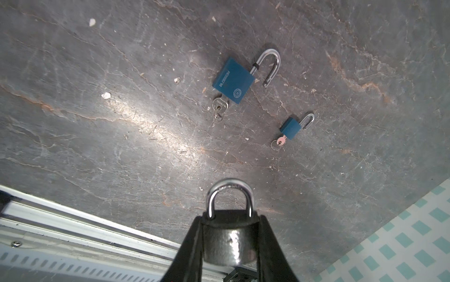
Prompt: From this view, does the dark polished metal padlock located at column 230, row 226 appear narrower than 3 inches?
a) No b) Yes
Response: b) Yes

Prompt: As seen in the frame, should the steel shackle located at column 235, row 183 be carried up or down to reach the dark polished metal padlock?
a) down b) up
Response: a) down

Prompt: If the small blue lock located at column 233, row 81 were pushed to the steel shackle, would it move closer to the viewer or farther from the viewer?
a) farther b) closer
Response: b) closer

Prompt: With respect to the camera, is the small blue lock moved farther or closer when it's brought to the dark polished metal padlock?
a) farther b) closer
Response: b) closer

